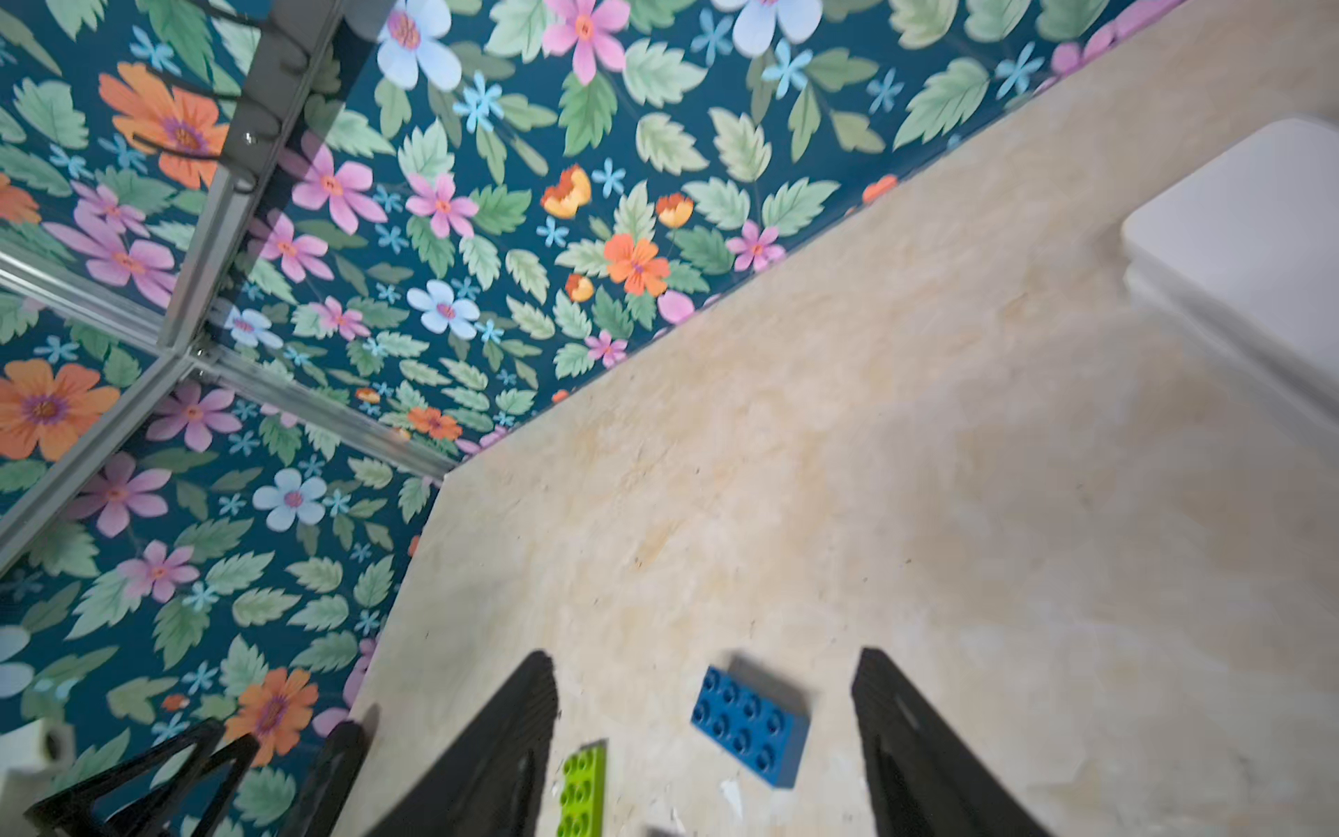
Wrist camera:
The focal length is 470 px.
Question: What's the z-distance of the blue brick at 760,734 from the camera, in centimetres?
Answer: Approximately 24.9 cm.

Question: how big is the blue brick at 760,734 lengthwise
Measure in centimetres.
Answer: Estimated 6.3 cm.

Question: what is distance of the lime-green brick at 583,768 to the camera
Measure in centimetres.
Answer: The depth is 32.3 cm.

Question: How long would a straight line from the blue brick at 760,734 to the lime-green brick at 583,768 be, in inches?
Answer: roughly 5.9 in

